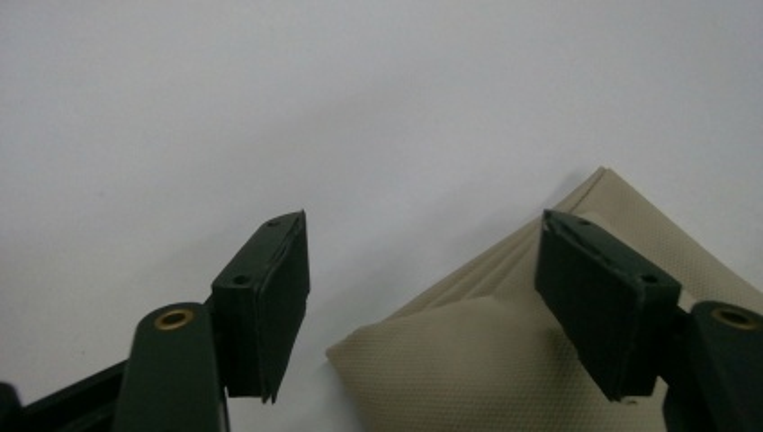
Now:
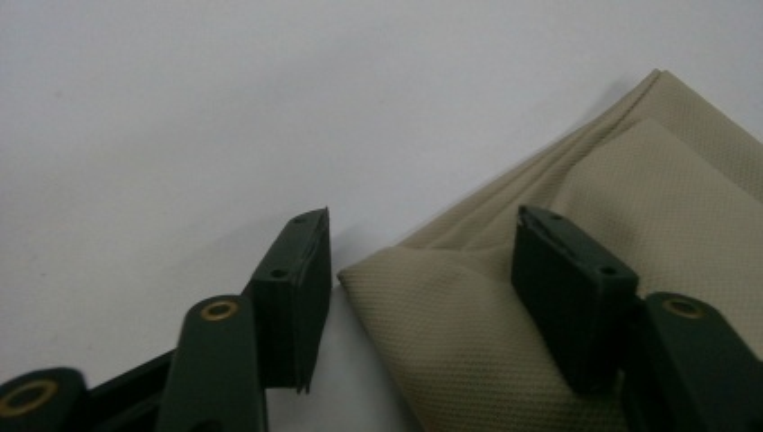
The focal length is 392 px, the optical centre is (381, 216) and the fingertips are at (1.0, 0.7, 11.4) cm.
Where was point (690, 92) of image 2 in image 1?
[628, 190]
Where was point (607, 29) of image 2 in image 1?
[563, 128]
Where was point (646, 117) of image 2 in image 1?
[592, 209]
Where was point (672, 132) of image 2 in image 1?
[612, 225]
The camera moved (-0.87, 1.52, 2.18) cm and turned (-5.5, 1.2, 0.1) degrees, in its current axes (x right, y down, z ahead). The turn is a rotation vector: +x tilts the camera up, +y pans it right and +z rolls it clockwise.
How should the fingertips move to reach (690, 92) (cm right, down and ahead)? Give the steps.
In image 1: (628, 190)
Lens distortion: small
Without the rotation = (628, 190) rotated by (5.5, -1.2, -0.1) degrees = (619, 152)
Parallax in x = 619 - 690 = -71 px
Pixels from centre = 619 - 381 = 238 px
Depth = (focal length × move right - pixels from centre × move ahead) / parallax = (392 × (-0.87) - 238 × 2.18) / (-71) = (-341.04 - 518.84) / (-71) = -859.88 / (-71) = 12.1 cm
Right of the camera = (x - centre x) × depth / focal length = (690 - 381) × 12.1 / 392 = 9.5 cm
Down from the camera = (y - centre y) × depth / focal length = (92 - 216) × 12.1 / 392 = -3.8 cm
Offset = (right, down, depth) - fingertips = (9.5, -3.8, 12.1) - (1.0, 0.7, 11.4) = (8.5, -4.5, 0.7) cm
Between the fingers? no
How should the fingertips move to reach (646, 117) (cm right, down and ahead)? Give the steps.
In image 1: (592, 209)
Lens distortion: small
Without the rotation = (592, 209) rotated by (5.5, -1.2, -0.1) degrees = (583, 171)
Parallax in x = 583 - 646 = -63 px
Pixels from centre = 583 - 381 = 202 px
Depth = (focal length × move right - pixels from centre × move ahead) / parallax = (392 × (-0.87) - 202 × 2.18) / (-63) = (-341.04 - 440.36) / (-63) = -781.4 / (-63) = 12.4 cm
Right of the camera = (x - centre x) × depth / focal length = (646 - 381) × 12.4 / 392 = 8.4 cm
Down from the camera = (y - centre y) × depth / focal length = (117 - 216) × 12.4 / 392 = -3.1 cm
Offset = (right, down, depth) - fingertips = (8.4, -3.1, 12.4) - (1.0, 0.7, 11.4) = (7.4, -3.8, 1.0) cm
Between the fingers? no
